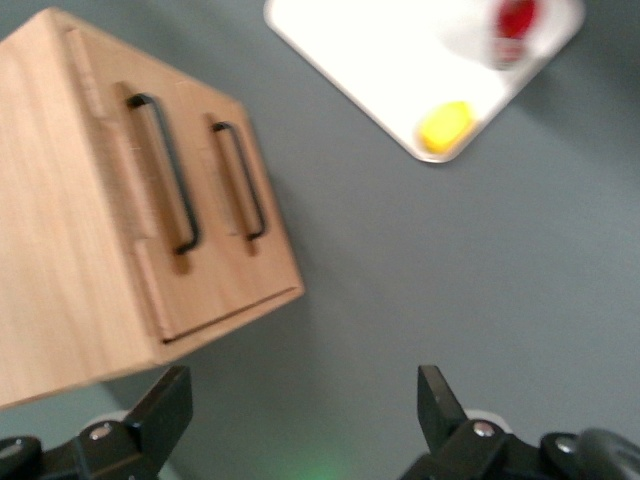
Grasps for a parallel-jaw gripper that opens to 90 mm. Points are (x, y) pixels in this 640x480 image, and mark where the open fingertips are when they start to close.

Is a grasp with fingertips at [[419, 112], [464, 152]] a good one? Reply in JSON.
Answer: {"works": true}

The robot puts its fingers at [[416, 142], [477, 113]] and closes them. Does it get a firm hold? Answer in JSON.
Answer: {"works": true}

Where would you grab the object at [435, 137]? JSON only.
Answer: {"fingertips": [[425, 109], [465, 148]]}

